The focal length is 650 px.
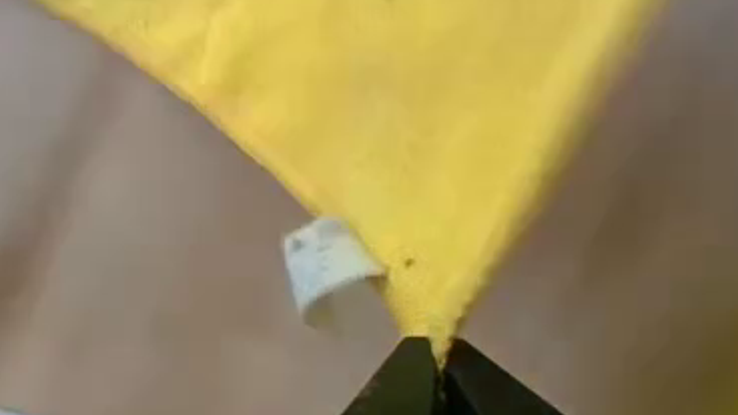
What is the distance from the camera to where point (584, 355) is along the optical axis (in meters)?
0.190

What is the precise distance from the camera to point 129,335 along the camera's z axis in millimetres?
217

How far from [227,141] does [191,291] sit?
50 millimetres

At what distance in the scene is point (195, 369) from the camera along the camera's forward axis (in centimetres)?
21.3

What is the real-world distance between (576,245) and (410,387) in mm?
119

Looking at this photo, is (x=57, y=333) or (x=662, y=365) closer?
(x=662, y=365)

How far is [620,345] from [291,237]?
102mm

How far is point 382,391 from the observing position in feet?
0.265

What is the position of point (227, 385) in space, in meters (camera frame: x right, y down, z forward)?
(-0.047, 0.059, 0.212)

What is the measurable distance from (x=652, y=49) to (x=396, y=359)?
130 mm

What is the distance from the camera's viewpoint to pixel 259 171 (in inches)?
7.94

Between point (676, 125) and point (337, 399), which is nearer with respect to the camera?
point (676, 125)

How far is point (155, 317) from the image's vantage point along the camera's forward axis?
0.214 m

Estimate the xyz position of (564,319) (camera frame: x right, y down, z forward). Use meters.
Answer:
(0.058, 0.033, 0.190)

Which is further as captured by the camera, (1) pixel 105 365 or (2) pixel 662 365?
(1) pixel 105 365

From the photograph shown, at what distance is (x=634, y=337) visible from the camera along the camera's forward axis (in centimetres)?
18.7

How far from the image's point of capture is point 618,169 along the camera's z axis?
0.183m

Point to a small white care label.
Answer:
(323, 269)
